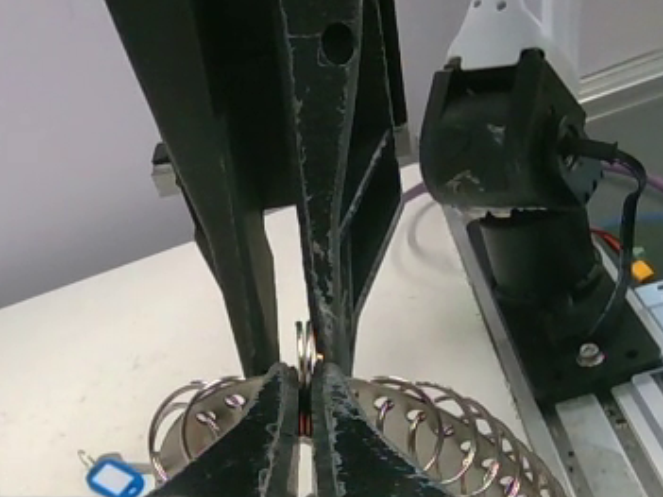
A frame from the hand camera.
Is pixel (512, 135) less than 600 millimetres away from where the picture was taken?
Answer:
Yes
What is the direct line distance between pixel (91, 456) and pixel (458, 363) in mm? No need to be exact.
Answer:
253
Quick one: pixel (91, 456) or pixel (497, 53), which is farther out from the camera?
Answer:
pixel (91, 456)
